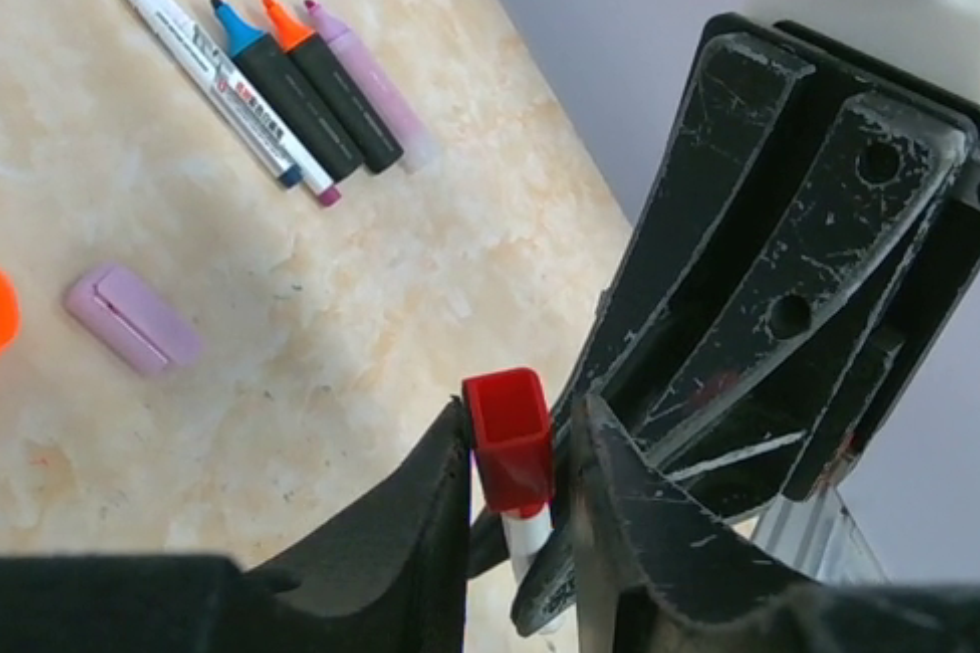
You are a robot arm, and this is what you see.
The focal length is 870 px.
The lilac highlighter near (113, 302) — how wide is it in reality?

0.9 in

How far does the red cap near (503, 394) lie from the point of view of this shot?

5.4 in

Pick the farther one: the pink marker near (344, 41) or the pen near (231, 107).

the pink marker

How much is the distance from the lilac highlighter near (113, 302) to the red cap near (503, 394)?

8.4 in

